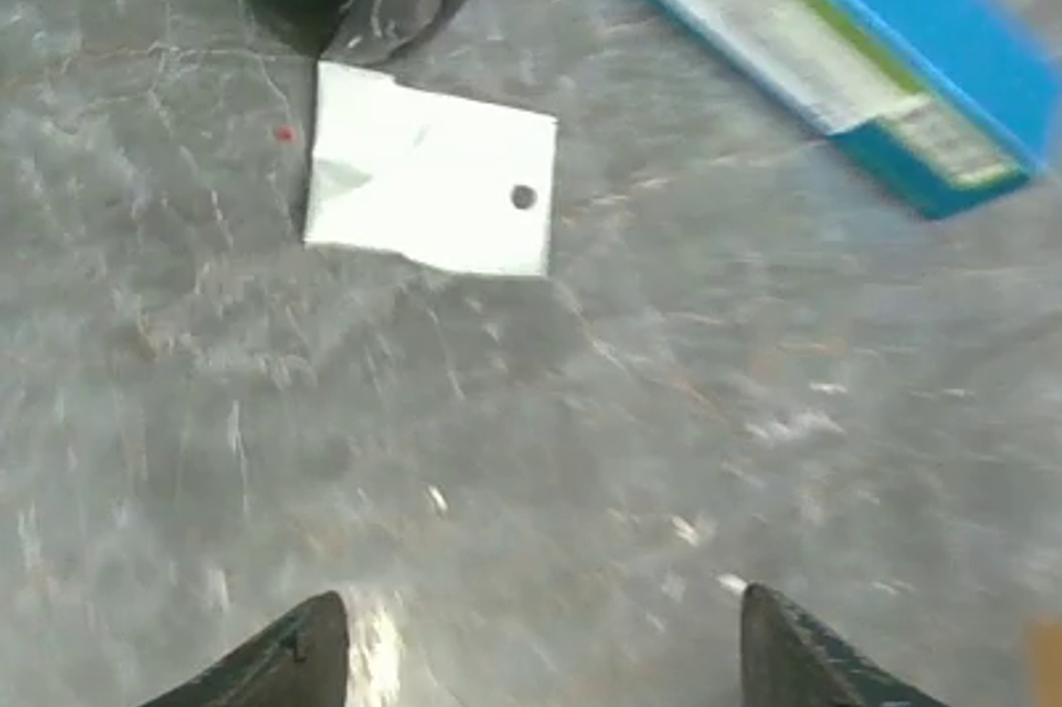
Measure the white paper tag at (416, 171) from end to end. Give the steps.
True size ≈ 6.8 cm
Opposite edges: (314, 151), (551, 199)
Size in the image = √((551 − 314)² + (199 − 151)²) = 242 px
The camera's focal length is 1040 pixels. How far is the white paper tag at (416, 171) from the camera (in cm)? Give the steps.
Depth = focal length × true size / size in the image = 1040 × 6.8 / 242 = 29.2 cm
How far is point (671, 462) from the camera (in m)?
0.327
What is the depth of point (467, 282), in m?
0.298
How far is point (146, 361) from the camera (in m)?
0.260
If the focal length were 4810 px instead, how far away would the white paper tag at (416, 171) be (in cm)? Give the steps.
Depth = focal length × true size / size in the image = 4810 × 6.8 / 242 = 135.2 cm
